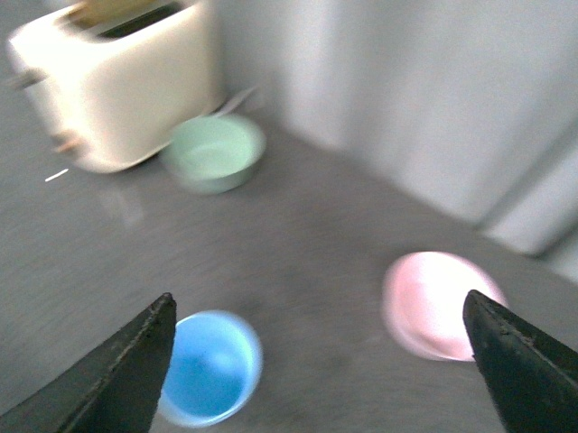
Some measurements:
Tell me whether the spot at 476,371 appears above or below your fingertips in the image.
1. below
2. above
1
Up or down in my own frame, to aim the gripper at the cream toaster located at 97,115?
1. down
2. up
1
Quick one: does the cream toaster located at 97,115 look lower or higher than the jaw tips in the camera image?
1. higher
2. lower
1
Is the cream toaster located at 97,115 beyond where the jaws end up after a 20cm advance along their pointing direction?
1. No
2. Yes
2
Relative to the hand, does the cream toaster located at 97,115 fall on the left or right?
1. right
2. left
2
